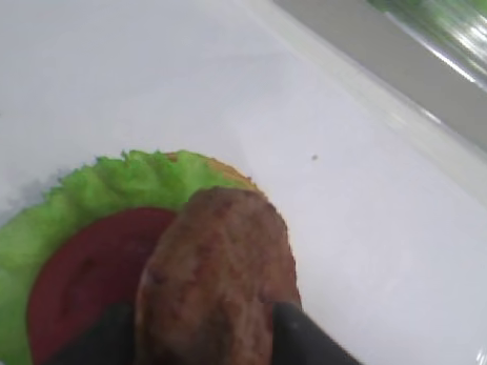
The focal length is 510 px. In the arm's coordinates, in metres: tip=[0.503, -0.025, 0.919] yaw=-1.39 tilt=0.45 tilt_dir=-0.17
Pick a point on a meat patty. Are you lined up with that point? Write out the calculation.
Meat patty: pixel (210, 352)
Where the gripper would land: (206, 341)
Offset right in the image: about -0.001 m
Offset up in the image: about -0.001 m
Image right, in the arm's axes = (cos(yaw), sin(yaw)) = (cos(-1.39), sin(-1.39)) = (0.180, -0.984)
Image up, in the arm's axes = (-sin(yaw), cos(yaw)) = (0.984, 0.180)
Move = offset right * image right + offset up * image up = -0.001 * (0.180, -0.984) + (-0.001) * (0.984, 0.180) = (-0.001, 0.001) m
Goal = tip + move = (0.503, -0.025) + (-0.001, 0.001) = (0.502, -0.024) m
Distance to move = sqrt((-0.001)^2 + 0.001^2) = 0.001 m
Lined up (within 0.02 m)? 0.001 < 0.02, so yes
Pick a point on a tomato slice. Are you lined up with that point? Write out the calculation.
Tomato slice: pixel (84, 285)
Where the gripper would land: (206, 341)
Offset right in the image: about -0.033 m
Offset up in the image: about 0.010 m
Image right, in the arm's axes = (cos(yaw), sin(yaw)) = (cos(-1.39), sin(-1.39)) = (0.180, -0.984)
Image up, in the arm's axes = (-sin(yaw), cos(yaw)) = (0.984, 0.180)
Move = offset right * image right + offset up * image up = -0.033 * (0.180, -0.984) + 0.010 * (0.984, 0.180) = (0.004, 0.034) m
Goal = tip + move = (0.503, -0.025) + (0.004, 0.034) = (0.507, 0.009) m
Distance to move = sqrt(0.004^2 + 0.034^2) = 0.034 m
Lined up (within 0.02 m)? 0.034 >= 0.02, so no
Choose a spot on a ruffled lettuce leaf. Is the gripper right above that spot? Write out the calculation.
Ruffled lettuce leaf: pixel (42, 237)
Where the gripper would land: (206, 341)
Offset right in the image: about -0.047 m
Offset up in the image: about 0.027 m
Image right, in the arm's axes = (cos(yaw), sin(yaw)) = (cos(-1.39), sin(-1.39)) = (0.180, -0.984)
Image up, in the arm's axes = (-sin(yaw), cos(yaw)) = (0.984, 0.180)
Move = offset right * image right + offset up * image up = -0.047 * (0.180, -0.984) + 0.027 * (0.984, 0.180) = (0.018, 0.051) m
Goal = tip + move = (0.503, -0.025) + (0.018, 0.051) = (0.521, 0.026) m
Distance to move = sqrt(0.018^2 + 0.051^2) = 0.054 m
Lined up (within 0.02 m)? 0.054 >= 0.02, so no
